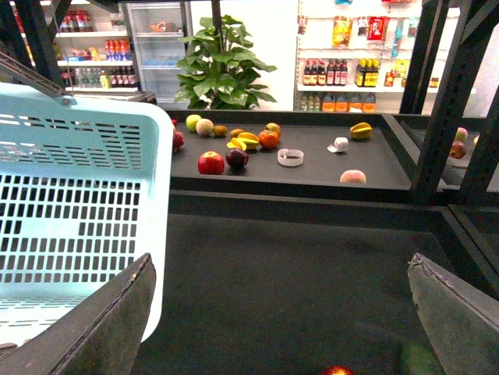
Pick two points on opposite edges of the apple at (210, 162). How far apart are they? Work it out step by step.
True span ≈ 8.9 cm
Endpoints: (198, 162), (224, 162)
Span in the image = 224 - 198 = 26 px
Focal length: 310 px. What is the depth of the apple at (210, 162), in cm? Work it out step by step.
Distance = focal length · true span / span in the image = 310 · 8.9 / 26 = 106.1 cm
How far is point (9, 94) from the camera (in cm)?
33.5
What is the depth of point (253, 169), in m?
1.150
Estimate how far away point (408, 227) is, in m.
0.804
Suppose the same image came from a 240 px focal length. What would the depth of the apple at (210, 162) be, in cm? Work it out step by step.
Distance = focal length · true span / span in the image = 240 · 8.9 / 26 = 82.2 cm
